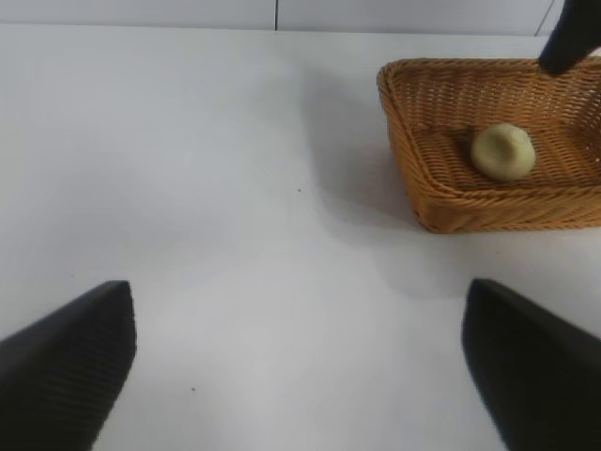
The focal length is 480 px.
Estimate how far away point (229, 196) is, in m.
0.476
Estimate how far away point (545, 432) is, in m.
0.090
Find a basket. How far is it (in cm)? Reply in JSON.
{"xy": [488, 201], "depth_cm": 36.8}
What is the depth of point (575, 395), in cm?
8.0
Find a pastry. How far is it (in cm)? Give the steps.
Pixel: (502, 151)
Endpoints: (503, 123), (503, 180)
Span in pixels = 180 − 123 = 57 px
True span ≈ 5.9 cm
Distance from the camera = focal length × true span ÷ span in pixels = 480 × 5.9 ÷ 57 = 49.7 cm
